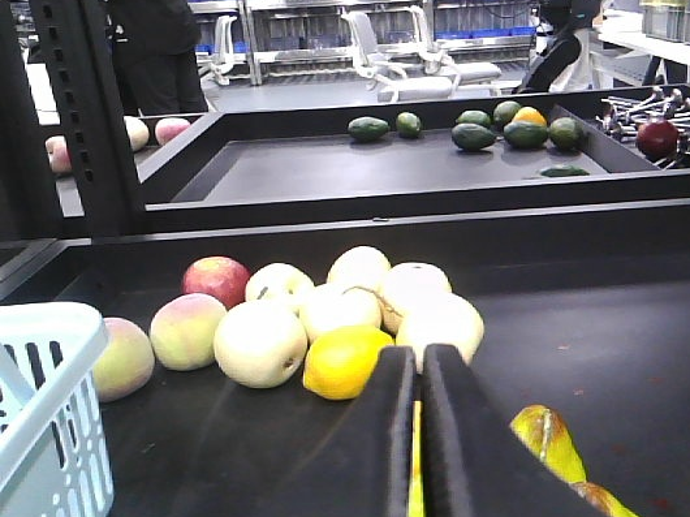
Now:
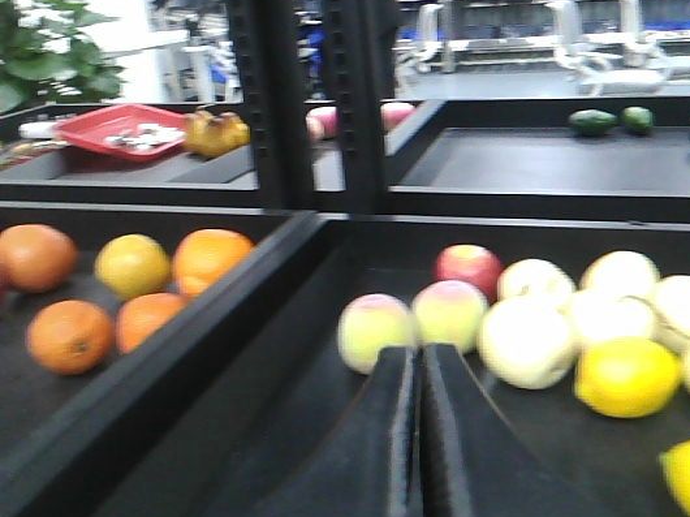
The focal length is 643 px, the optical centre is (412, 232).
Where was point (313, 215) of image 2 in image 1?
[55, 243]
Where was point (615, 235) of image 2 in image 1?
[358, 232]
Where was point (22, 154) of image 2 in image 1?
out of view
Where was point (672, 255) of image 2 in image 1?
[414, 245]
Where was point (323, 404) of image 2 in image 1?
hidden
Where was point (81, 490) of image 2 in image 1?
out of view
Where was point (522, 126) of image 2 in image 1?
[304, 136]
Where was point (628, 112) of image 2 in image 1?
[401, 118]
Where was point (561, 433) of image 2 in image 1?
[289, 423]
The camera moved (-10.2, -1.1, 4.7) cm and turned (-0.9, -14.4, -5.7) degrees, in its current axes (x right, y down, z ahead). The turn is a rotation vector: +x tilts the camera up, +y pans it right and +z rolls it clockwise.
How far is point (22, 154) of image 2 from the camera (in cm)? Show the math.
Same point in image 1: out of view, so can't triangulate
Depth ≈ 150.5 cm
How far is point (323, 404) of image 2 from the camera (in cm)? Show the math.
Same point in image 1: hidden, so can't triangulate
Depth ≈ 59.3 cm
